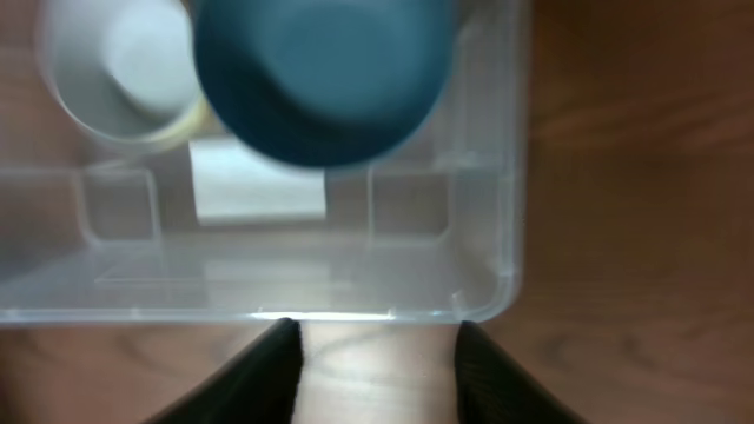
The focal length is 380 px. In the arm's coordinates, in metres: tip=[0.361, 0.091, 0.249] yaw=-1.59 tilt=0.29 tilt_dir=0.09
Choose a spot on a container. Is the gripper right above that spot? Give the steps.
Container: pixel (407, 257)
Where the gripper would land: (384, 210)
Error right in the picture ≈ 0.021 m
Error up in the picture ≈ -0.044 m
Picture right, in the arm's axes = (cos(yaw), sin(yaw)) = (cos(-1.59), sin(-1.59)) = (-0.019, -1.000)
Picture up, in the arm's axes = (-sin(yaw), cos(yaw)) = (1.000, -0.019)
Move = error right * picture right + error up * picture up = 0.021 * (-0.019, -1.000) + (-0.044) * (1.000, -0.019) = (-0.044, -0.020) m
Target = tip + move = (0.361, 0.091) + (-0.044, -0.020) = (0.317, 0.071) m
Distance to move = sqrt((-0.044)^2 + (-0.020)^2) = 0.048 m
Lined up (within 0.02 m)? 0.048 >= 0.02, so no
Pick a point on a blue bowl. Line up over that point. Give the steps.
Blue bowl: pixel (323, 71)
Where the gripper would land: (384, 210)
Error right in the picture ≈ -0.049 m
Error up in the picture ≈ 0.116 m
Picture right, in the arm's axes = (cos(yaw), sin(yaw)) = (cos(-1.59), sin(-1.59)) = (-0.019, -1.000)
Picture up, in the arm's axes = (-sin(yaw), cos(yaw)) = (1.000, -0.019)
Move = error right * picture right + error up * picture up = -0.049 * (-0.019, -1.000) + 0.116 * (1.000, -0.019) = (0.117, 0.047) m
Target = tip + move = (0.361, 0.091) + (0.117, 0.047) = (0.478, 0.138) m
Distance to move = sqrt(0.117^2 + 0.047^2) = 0.126 m
Lined up to begin with (within 0.02 m)? 0.126 >= 0.02, so no
